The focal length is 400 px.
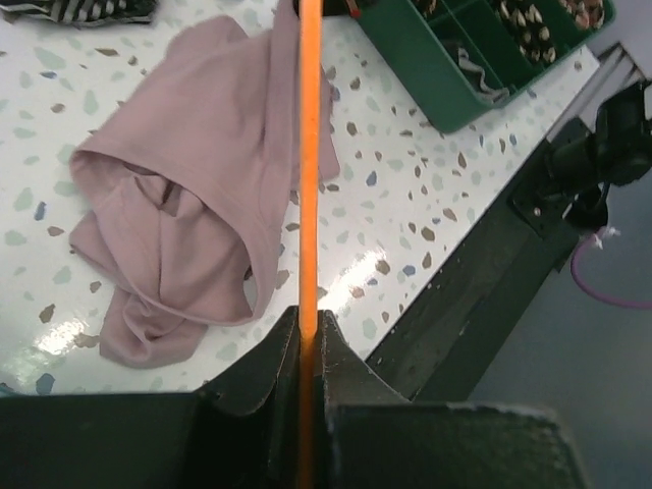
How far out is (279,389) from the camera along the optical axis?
76 mm

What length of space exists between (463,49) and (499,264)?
243 mm

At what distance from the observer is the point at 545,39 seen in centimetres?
47.8

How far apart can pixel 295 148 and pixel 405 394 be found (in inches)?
10.42

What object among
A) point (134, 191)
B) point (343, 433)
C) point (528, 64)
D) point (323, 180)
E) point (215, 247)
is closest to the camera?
point (343, 433)

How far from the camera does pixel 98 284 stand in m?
0.32

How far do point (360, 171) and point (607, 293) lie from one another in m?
0.37

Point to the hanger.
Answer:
[304,153]

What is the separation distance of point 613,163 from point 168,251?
0.45 meters

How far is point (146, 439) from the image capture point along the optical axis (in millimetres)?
31

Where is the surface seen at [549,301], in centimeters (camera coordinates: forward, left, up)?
(48.0, -26.4, -6.5)

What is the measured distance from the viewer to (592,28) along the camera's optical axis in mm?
505

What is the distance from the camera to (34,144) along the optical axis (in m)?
0.33

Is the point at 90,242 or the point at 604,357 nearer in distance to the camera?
the point at 90,242

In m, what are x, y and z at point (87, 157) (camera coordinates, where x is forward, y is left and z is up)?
(0.307, 0.191, 0.070)

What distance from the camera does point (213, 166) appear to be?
0.34 m

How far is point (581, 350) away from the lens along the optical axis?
0.48m

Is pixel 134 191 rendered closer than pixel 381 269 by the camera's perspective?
Yes
